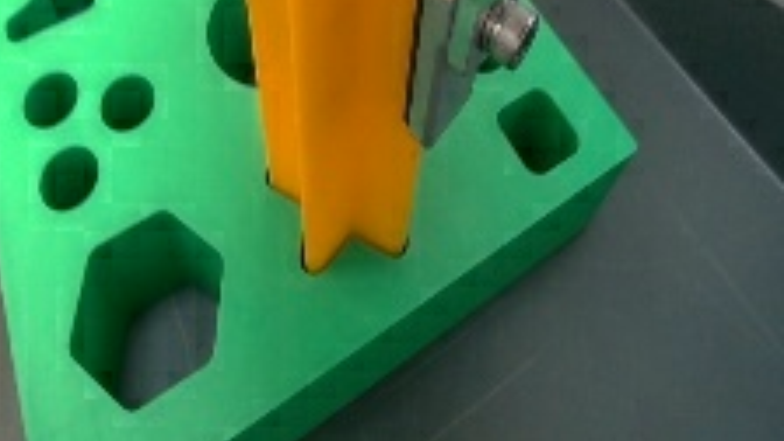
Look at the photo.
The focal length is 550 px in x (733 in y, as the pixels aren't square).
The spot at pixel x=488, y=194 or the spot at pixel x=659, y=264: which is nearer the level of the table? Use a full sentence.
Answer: Of the spot at pixel x=488, y=194 and the spot at pixel x=659, y=264, the spot at pixel x=659, y=264 is lower.
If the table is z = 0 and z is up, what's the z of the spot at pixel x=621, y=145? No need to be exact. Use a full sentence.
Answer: Measured up from the table, the spot at pixel x=621, y=145 is at 2 inches.
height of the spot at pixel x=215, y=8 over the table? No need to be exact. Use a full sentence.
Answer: The spot at pixel x=215, y=8 is 2 inches above the table.
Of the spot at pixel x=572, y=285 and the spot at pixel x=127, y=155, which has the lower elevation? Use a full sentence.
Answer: The one that's lower is the spot at pixel x=572, y=285.
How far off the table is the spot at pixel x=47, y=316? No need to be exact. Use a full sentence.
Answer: Measured up from the table, the spot at pixel x=47, y=316 is at 2 inches.
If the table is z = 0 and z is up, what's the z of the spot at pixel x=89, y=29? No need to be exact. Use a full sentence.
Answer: The spot at pixel x=89, y=29 is 2 inches above the table.
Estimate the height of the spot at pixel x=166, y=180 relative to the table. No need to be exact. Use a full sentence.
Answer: The spot at pixel x=166, y=180 is 2 inches above the table.
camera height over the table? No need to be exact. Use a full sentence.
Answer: The camera is 9 inches above the table.
